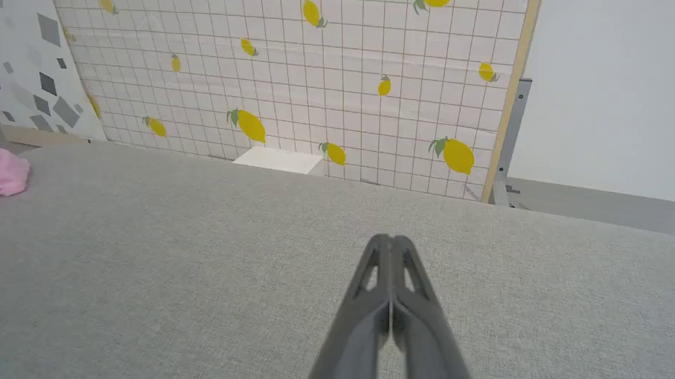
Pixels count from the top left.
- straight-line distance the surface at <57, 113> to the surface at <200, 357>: 1.393 meters
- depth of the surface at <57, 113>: 1.293 meters
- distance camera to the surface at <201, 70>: 1.020 meters
